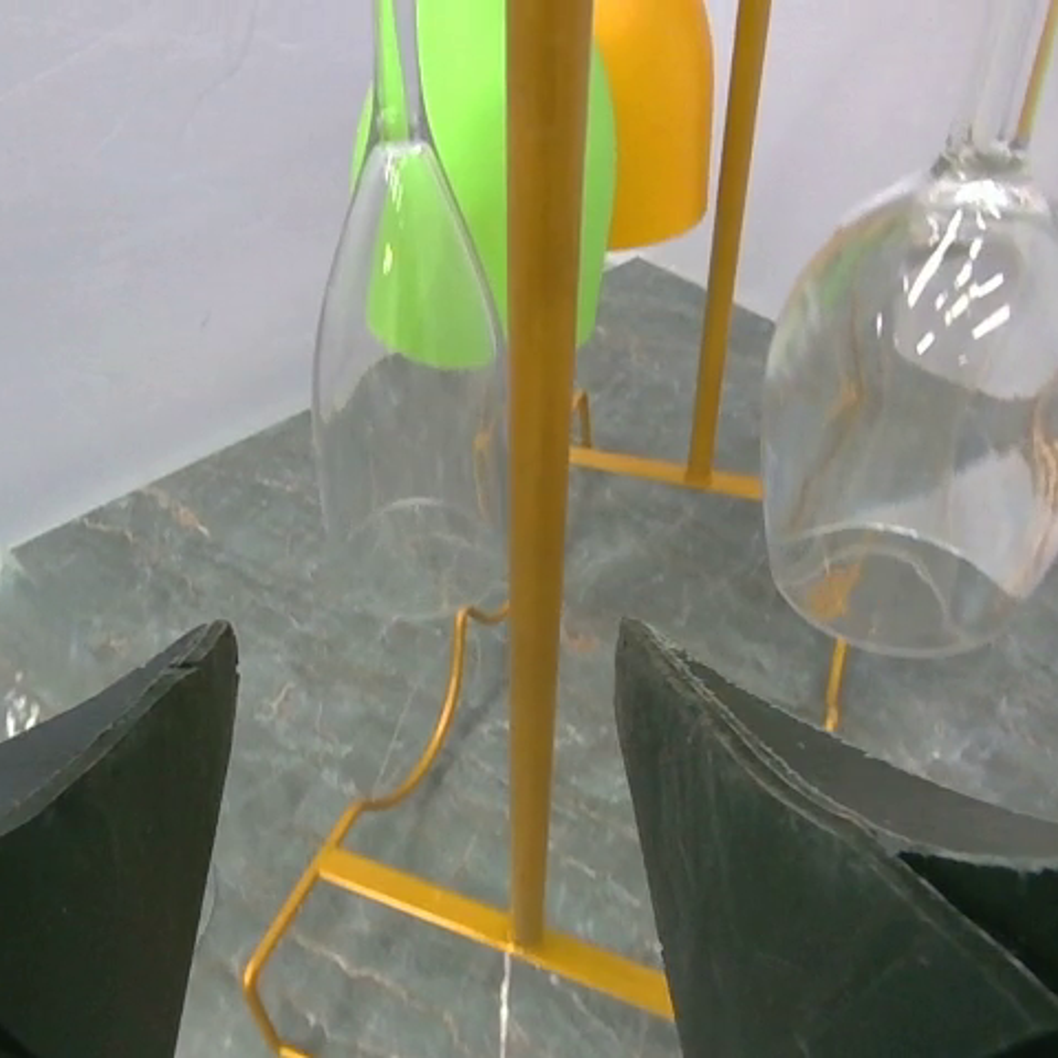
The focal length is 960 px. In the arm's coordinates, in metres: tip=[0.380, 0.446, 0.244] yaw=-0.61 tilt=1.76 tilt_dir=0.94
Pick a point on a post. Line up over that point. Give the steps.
Post: at (545, 441)
Spot straight below the gripper: below the image
Error right in the image ~ 0.022 m
Error up in the image ~ 0.021 m
Image right, in the arm's axes = (cos(yaw), sin(yaw)) = (cos(-0.61), sin(-0.61)) = (0.820, -0.573)
Image up, in the arm's axes = (-sin(yaw), cos(yaw)) = (0.573, 0.820)
Move = error right * image right + error up * image up = 0.022 * (0.820, -0.573) + 0.021 * (0.573, 0.820) = (0.030, 0.005) m
Target = tip + move = (0.380, 0.446) + (0.030, 0.005) = (0.410, 0.451) m
Length of the move = sqrt(0.030**2 + 0.005**2) = 0.030 m
Already lined up (within 0.02 m)? 0.030 >= 0.02, so no
